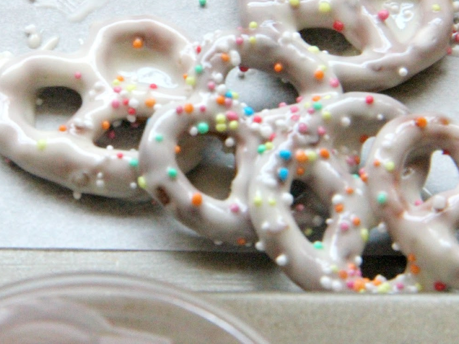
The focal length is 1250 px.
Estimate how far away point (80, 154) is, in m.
0.26
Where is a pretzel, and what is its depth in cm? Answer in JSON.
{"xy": [227, 128], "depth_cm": 25.8}
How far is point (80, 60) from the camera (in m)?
0.27
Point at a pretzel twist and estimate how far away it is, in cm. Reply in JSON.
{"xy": [355, 4], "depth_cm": 27.9}
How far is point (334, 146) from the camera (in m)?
0.26
